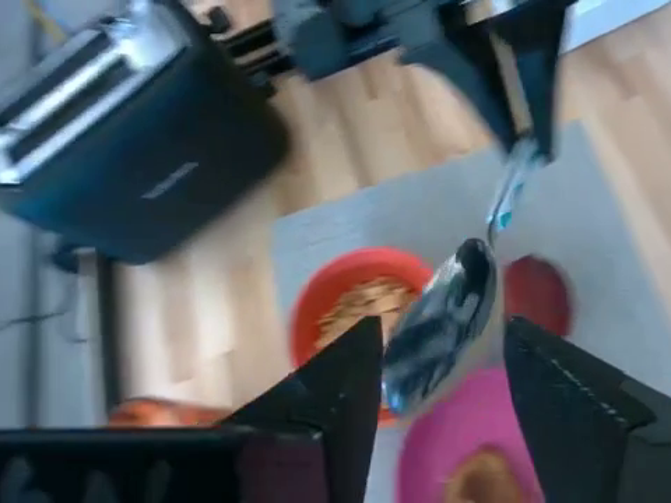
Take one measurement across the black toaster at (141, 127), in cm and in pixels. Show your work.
Actual size: about 22.8 cm
Edges: (27, 220), (228, 58)
Size in pixels = sqrt((228 - 27)^2 + (220 - 58)^2) = 258 px
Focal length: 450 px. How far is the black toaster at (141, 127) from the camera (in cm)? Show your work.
Depth = focal length * actual size / size in pixels = 450 * 22.8 / 258 = 39.8 cm
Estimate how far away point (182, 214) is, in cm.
49.0
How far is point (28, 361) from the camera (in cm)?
156.1
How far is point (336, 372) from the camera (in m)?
0.075
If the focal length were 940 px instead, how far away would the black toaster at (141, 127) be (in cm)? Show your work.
Depth = focal length * actual size / size in pixels = 940 * 22.8 / 258 = 83.1 cm
